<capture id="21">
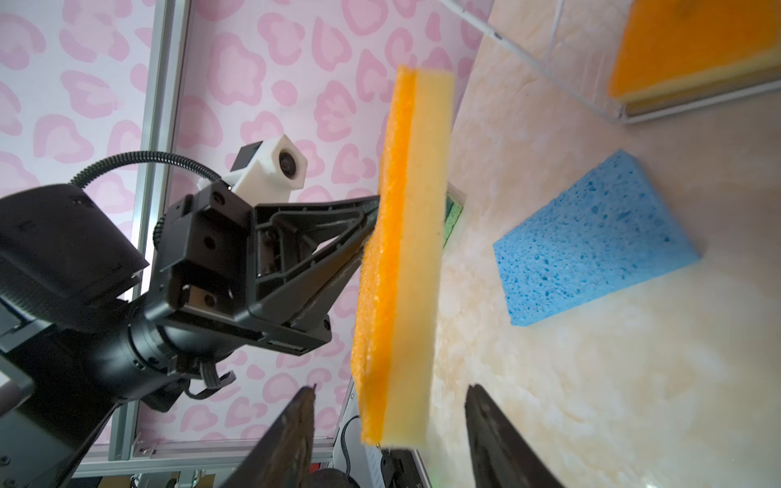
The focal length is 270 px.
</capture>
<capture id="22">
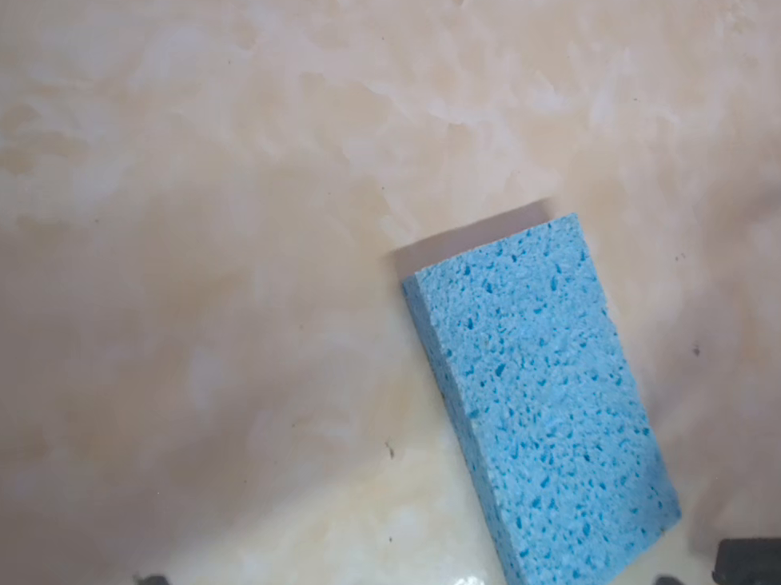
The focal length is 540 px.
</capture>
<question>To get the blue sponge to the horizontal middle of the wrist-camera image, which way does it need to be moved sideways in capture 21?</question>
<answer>left</answer>
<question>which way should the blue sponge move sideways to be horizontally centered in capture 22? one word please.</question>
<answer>left</answer>
